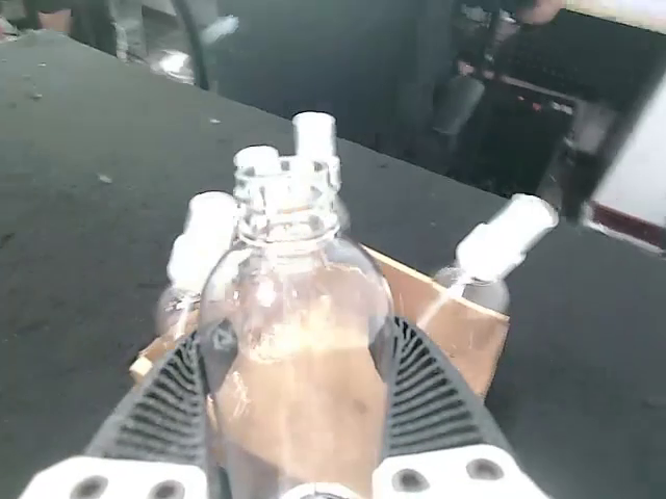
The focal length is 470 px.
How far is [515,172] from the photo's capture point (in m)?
1.372

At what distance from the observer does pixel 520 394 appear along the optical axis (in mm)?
293

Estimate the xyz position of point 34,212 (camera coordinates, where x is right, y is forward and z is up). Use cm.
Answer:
(-22.2, 36.2, 2.5)

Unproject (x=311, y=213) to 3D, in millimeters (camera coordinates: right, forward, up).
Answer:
(-3, 100, 7)

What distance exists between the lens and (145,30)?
1962 millimetres

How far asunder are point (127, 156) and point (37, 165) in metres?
0.071

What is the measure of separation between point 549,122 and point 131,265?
1.250m

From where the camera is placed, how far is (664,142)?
1.178 metres

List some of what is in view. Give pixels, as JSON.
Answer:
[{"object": "open-necked clear bottle", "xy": [293, 364]}]

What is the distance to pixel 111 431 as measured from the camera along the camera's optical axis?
0.085m

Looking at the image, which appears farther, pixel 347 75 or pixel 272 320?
pixel 347 75

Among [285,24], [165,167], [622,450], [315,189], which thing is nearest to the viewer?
[315,189]

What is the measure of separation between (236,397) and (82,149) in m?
0.387

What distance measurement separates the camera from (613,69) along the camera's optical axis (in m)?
1.241

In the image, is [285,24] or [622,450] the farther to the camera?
[285,24]

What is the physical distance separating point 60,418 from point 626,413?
1.082 ft

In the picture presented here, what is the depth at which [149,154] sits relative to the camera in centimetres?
42.2

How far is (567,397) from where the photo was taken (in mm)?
294
